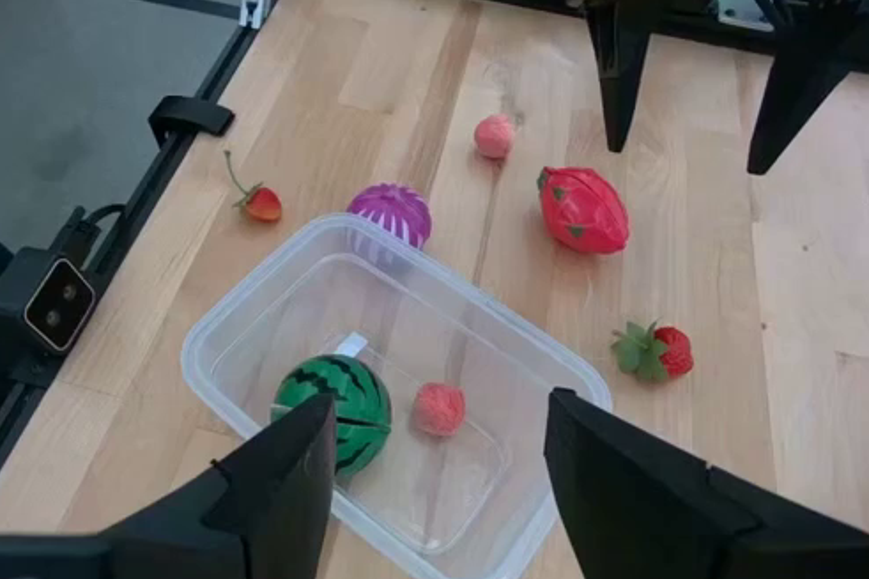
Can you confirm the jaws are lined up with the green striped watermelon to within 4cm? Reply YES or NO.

NO

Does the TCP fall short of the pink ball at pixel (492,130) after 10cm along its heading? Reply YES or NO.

YES

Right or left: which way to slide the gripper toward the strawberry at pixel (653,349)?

right

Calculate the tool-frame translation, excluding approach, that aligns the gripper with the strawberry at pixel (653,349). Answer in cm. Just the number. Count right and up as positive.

(14.8, -7.9)

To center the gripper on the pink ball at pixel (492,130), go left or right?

right

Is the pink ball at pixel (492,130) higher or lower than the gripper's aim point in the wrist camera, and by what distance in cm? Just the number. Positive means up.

3.7

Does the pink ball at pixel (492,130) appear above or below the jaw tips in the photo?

above

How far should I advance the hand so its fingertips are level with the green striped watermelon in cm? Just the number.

14.9

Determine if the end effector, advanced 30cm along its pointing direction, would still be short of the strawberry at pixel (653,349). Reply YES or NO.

NO

